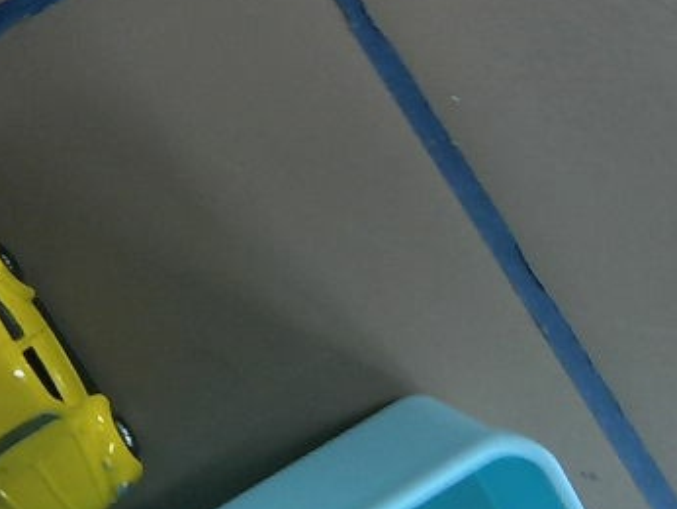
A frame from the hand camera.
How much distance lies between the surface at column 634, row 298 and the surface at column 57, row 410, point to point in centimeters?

About 20.2 cm.

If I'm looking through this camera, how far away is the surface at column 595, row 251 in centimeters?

About 32.9 cm.

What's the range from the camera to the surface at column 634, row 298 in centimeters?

About 33.1 cm.

